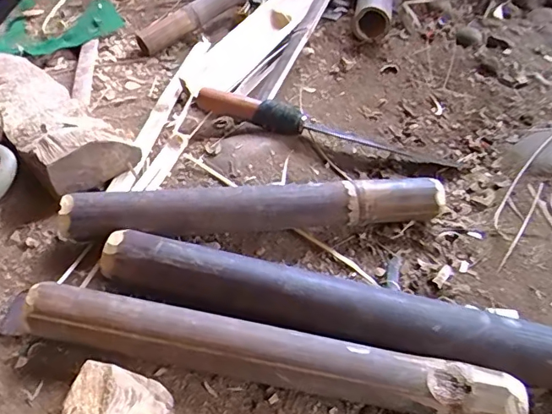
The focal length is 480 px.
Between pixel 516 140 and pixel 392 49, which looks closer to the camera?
pixel 516 140

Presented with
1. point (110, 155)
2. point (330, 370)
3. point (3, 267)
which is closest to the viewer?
point (330, 370)

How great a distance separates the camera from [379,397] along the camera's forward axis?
35.4cm

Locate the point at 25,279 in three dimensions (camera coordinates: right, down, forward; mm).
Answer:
(-239, 69, 442)

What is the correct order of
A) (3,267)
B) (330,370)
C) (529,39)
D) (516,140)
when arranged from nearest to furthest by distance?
(330,370), (3,267), (516,140), (529,39)

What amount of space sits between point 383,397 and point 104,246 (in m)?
0.261

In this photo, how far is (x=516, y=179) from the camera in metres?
0.586

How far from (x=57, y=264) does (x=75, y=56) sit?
16.22 inches

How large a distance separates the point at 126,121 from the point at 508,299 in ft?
1.594

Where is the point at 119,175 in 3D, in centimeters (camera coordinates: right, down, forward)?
(-17.6, -3.6, 52.7)

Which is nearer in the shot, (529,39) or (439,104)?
(439,104)

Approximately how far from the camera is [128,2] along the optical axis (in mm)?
876

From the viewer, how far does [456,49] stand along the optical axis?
2.638 ft

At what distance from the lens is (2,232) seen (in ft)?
1.575

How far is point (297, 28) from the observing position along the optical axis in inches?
28.67

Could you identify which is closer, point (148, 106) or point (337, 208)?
point (337, 208)

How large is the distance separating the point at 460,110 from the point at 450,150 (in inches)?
4.58

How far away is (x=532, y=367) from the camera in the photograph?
0.370m

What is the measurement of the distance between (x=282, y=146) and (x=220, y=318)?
0.895 feet

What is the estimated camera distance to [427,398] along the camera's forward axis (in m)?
0.348

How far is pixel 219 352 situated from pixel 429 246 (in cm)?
25.9

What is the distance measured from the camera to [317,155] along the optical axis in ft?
1.944

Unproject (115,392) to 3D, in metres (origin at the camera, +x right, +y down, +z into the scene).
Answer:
(-0.111, 0.128, 0.324)
